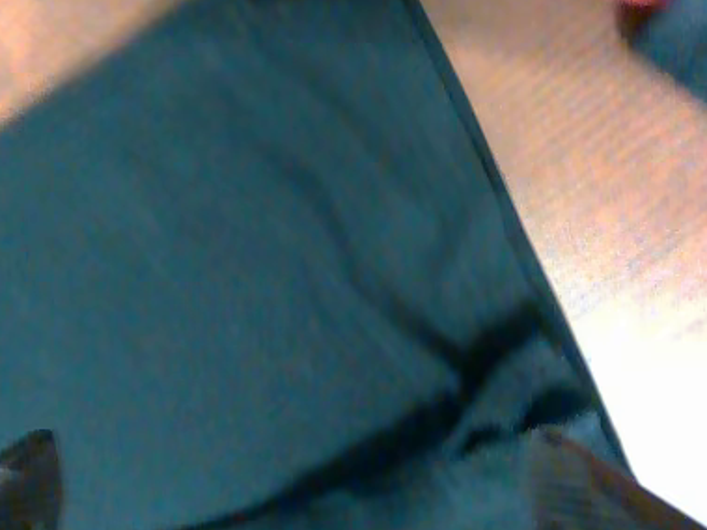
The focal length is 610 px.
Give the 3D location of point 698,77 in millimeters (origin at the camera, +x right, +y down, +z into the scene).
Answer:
(95, -52, 177)

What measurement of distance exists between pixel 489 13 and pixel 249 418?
0.545 feet

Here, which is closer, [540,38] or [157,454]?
[540,38]

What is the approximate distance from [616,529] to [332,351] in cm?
15.4

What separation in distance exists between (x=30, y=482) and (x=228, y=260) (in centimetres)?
14.5

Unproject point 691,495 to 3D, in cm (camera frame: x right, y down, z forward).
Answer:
(11.2, 7.7, 21.5)

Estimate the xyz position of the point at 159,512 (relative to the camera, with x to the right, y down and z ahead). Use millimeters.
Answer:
(-82, 105, 250)

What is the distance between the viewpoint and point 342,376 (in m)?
0.224

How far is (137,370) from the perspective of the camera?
0.776 feet

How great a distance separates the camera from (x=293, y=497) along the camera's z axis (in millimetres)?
238

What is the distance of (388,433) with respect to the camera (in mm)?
226

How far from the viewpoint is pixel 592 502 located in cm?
7.8

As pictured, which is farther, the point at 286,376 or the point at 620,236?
the point at 286,376

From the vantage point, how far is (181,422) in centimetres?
23.9

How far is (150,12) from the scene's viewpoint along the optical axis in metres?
0.205

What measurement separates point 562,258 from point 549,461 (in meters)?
0.125

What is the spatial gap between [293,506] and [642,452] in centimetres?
12.7

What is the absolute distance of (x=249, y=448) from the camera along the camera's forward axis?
0.236 metres

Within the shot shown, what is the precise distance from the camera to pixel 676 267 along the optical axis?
20.0 centimetres

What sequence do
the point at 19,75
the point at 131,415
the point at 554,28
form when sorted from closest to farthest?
the point at 554,28
the point at 19,75
the point at 131,415

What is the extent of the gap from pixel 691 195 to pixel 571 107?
0.044m

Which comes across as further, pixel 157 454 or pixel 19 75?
pixel 157 454

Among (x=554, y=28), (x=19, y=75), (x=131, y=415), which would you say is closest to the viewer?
(x=554, y=28)
